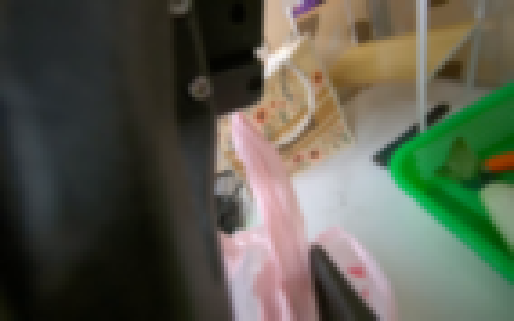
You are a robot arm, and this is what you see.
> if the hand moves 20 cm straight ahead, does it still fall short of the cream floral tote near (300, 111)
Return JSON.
{"answer": true}
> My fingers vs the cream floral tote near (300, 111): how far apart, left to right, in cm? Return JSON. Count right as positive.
{"right_cm": 9.6}
